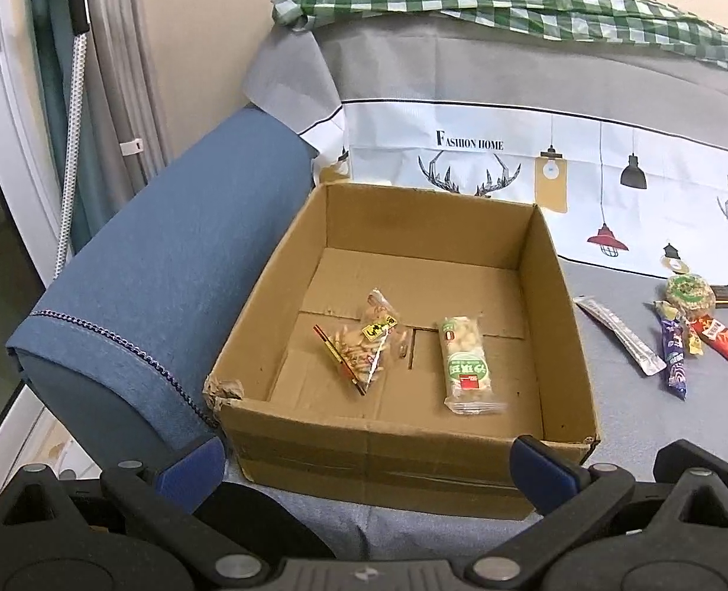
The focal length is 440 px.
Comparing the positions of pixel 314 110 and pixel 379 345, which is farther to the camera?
pixel 314 110

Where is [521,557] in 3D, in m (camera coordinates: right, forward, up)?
(0.025, 0.058, -0.041)

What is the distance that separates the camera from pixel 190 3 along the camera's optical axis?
2.580 ft

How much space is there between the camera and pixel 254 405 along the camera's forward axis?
0.281m

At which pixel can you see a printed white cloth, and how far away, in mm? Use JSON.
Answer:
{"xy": [589, 174], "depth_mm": 686}

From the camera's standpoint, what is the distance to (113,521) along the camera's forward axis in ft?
0.257

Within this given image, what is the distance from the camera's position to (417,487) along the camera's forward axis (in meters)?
0.311

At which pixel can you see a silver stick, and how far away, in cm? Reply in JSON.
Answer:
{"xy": [619, 334], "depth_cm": 48.0}

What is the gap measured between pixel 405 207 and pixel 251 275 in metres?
0.207

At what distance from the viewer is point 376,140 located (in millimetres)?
732

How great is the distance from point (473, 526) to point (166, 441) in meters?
0.262

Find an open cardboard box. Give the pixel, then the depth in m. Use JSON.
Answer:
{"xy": [382, 446], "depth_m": 0.278}

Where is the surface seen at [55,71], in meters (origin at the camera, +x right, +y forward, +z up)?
(-0.604, 0.626, 0.458)

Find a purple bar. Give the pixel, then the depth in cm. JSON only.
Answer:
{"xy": [672, 357], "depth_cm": 43.0}

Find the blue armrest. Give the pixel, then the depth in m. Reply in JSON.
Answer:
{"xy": [164, 304], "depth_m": 0.338}

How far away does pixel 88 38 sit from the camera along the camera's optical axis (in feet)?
1.834

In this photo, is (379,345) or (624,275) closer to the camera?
(379,345)

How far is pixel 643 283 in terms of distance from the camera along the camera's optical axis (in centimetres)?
57.2

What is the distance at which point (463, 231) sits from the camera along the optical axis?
532 mm

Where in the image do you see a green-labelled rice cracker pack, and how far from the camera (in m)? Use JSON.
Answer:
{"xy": [465, 366], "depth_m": 0.391}

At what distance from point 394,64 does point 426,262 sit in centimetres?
37.9

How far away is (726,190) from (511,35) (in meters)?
0.502
